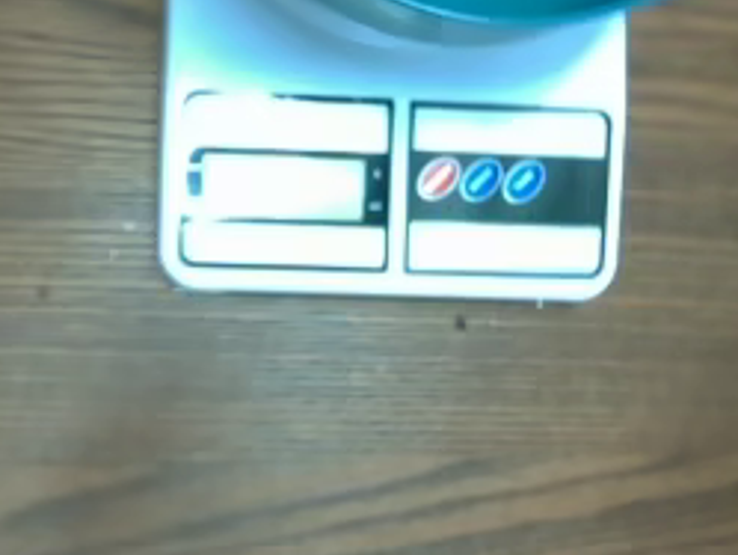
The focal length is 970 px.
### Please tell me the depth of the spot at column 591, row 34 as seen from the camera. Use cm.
That's 33.3 cm.

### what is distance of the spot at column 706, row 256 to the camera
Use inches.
Roughly 14.1 in.

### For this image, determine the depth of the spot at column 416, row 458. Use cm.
Roughly 33.0 cm from the viewpoint.

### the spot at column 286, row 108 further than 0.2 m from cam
Yes.

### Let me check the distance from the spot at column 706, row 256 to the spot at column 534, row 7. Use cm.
My estimate is 12.4 cm.

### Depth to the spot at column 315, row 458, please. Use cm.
32.3 cm, roughly.

